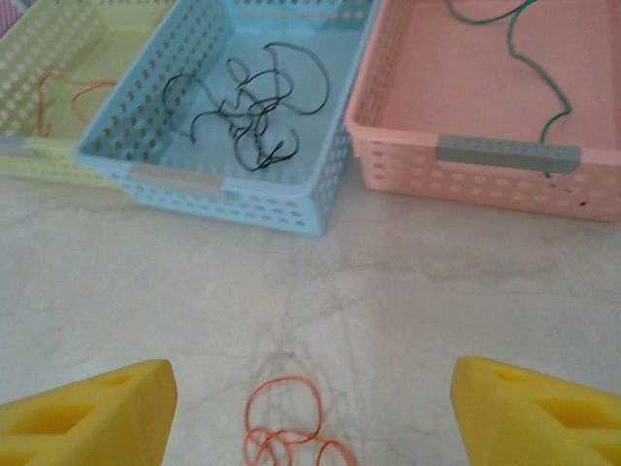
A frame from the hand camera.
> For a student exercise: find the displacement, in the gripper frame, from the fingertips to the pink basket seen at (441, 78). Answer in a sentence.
The fingertips need to go 13.1 cm to the right, 4.5 cm up and 33.8 cm forward.
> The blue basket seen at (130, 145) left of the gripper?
Yes
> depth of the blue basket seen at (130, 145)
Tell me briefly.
Around 35.6 cm.
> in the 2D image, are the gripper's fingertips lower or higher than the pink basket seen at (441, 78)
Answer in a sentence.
In the 2D image, the gripper's fingertips appear lower than the pink basket seen at (441, 78).
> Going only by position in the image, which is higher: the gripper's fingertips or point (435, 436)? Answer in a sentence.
The gripper's fingertips are higher in the image.
